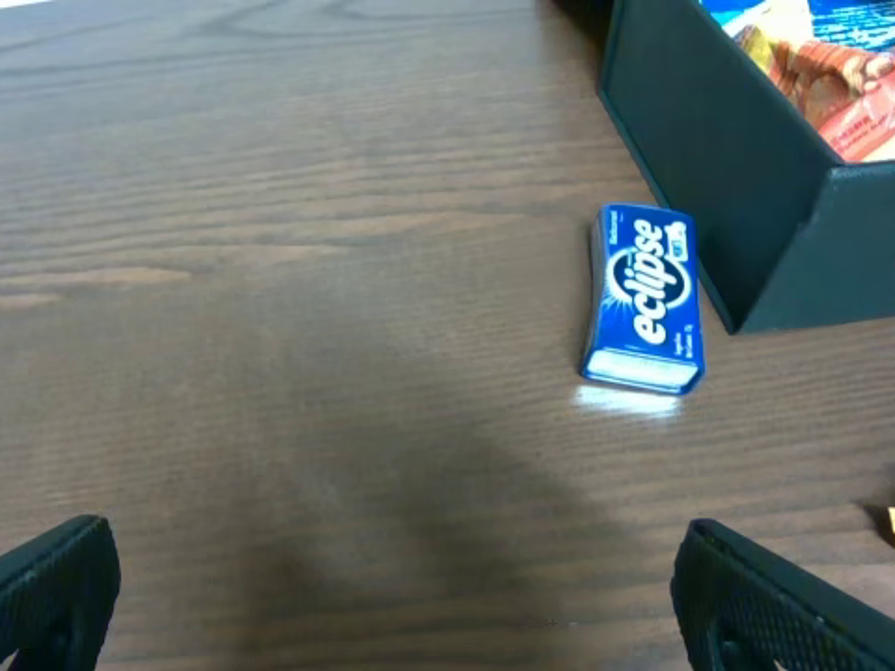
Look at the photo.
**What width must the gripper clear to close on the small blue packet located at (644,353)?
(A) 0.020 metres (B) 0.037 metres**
B

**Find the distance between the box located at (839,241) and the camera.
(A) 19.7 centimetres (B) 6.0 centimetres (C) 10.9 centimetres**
A

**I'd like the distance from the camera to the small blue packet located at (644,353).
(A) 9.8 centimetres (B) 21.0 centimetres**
B

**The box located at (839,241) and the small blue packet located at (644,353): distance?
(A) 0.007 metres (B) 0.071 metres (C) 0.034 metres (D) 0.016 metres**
B

